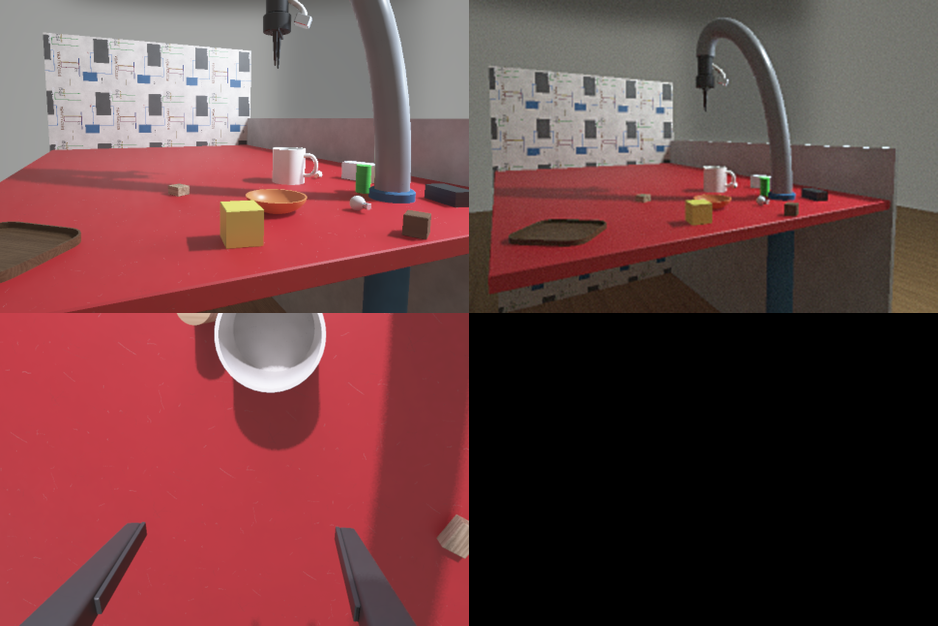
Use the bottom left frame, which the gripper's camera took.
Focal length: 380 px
gripper has to go right for the block?
Yes.
My hand camera: how far up or down to the block from my aim? Report lengths in metres. A rough figure will do. Use signs: + is down.
0.18
Tell me whether the jaws would still fall short of the block once pushed 0.5 meters along their axis.
No.
